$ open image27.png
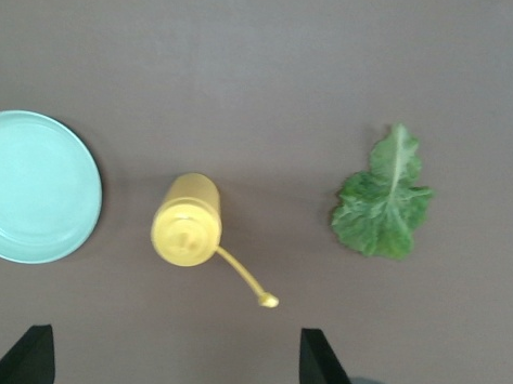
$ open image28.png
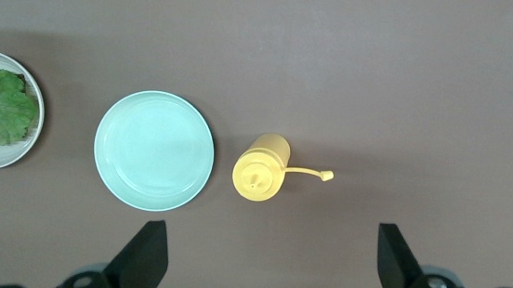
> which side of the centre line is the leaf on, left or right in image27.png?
right
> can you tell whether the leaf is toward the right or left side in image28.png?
left
